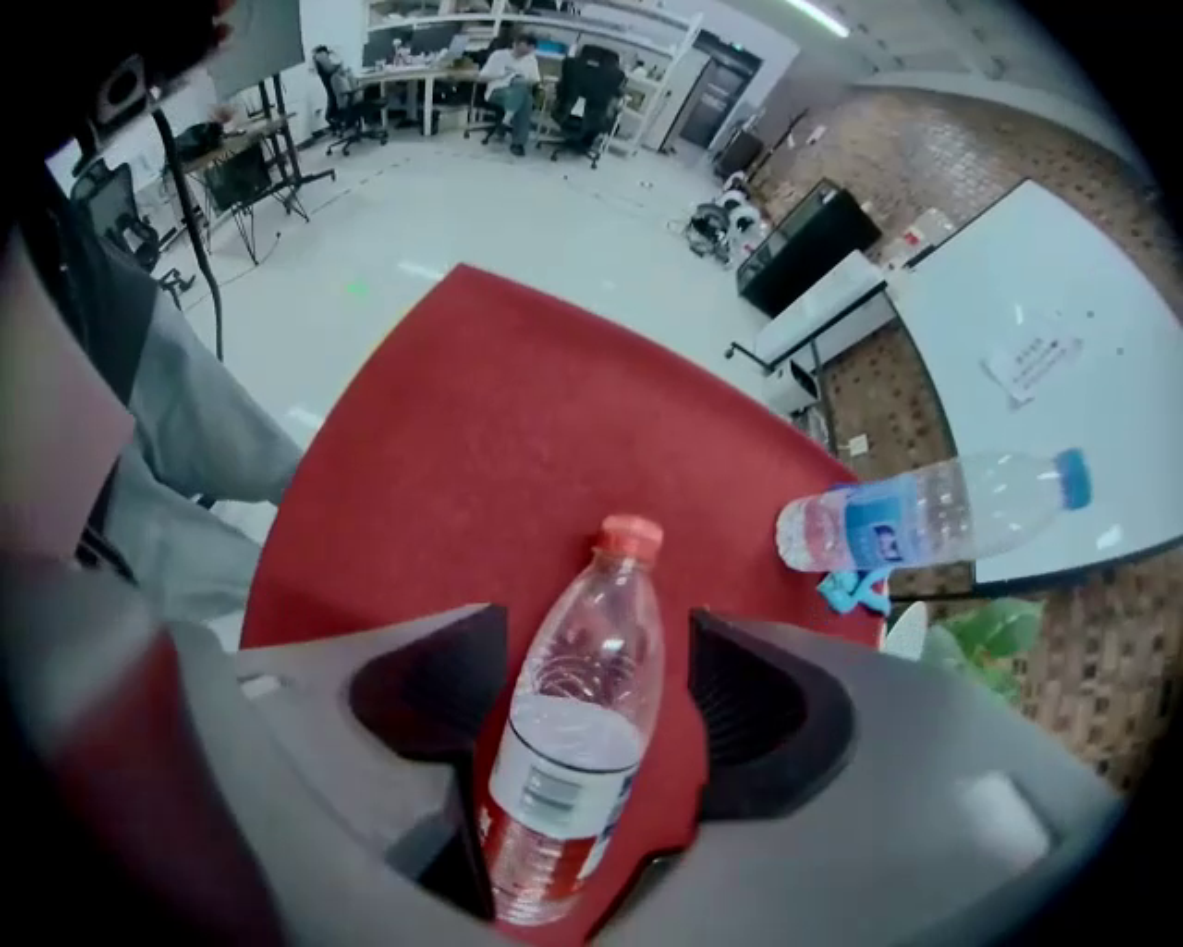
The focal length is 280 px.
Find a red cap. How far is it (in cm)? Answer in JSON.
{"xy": [625, 533], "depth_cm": 15.8}
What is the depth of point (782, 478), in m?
0.236
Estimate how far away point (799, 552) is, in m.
0.200
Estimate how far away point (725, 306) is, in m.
1.670
